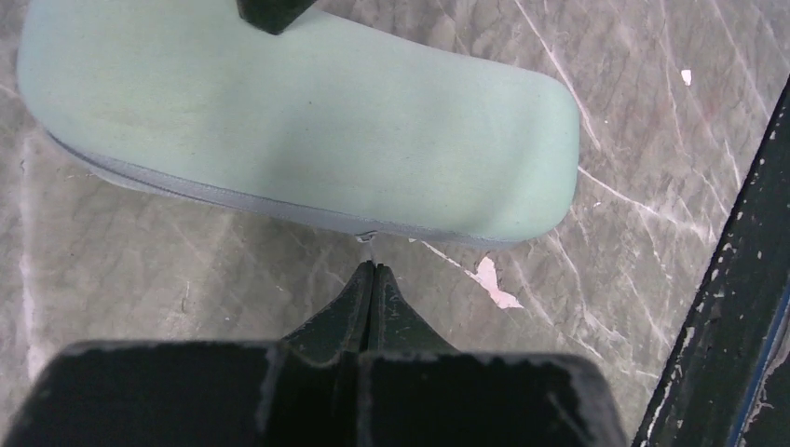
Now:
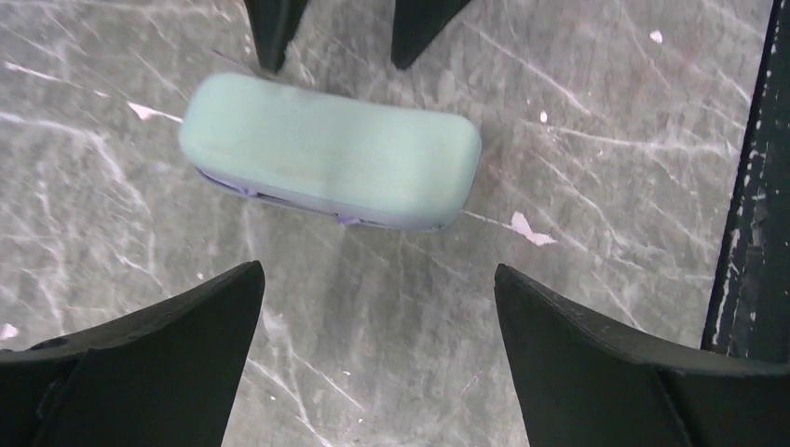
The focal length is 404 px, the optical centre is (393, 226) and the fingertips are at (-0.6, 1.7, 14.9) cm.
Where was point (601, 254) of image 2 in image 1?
[565, 332]
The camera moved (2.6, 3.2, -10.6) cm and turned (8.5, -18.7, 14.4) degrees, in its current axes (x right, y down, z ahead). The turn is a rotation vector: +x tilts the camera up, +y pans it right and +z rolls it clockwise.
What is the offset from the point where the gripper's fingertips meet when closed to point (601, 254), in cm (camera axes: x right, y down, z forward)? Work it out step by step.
In image 1: (565, 332)
Lens distortion: small
Without the rotation = (565, 332) rotated by (-8.5, 18.7, -14.4) degrees = (808, 354)
Shift in x = 808 − 601 = 207 px
Pixels from centre = 808 − 393 = 415 px
Depth = (focal length × move right − pixels from centre × move ahead) ÷ shift = (404 × 2.6 − 415 × (-10.6)) ÷ 207 = (1050.4 − (-4399)) ÷ 207 = 5449.4 ÷ 207 = 26.3 cm
Right of the camera = (x − centre x) × depth ÷ focal length = (601 − 393) × 26.3 ÷ 404 = 13.5 cm
Down from the camera = (y − centre y) × depth ÷ focal length = (254 − 226) × 26.3 ÷ 404 = 1.8 cm
From the fingertips = (right, down, depth) − fingertips = (13.5, 1.8, 26.3) − (-0.6, 1.7, 14.9) = (14.1, 0.1, 11.4) cm
Would closing now pinch that exact spot? no
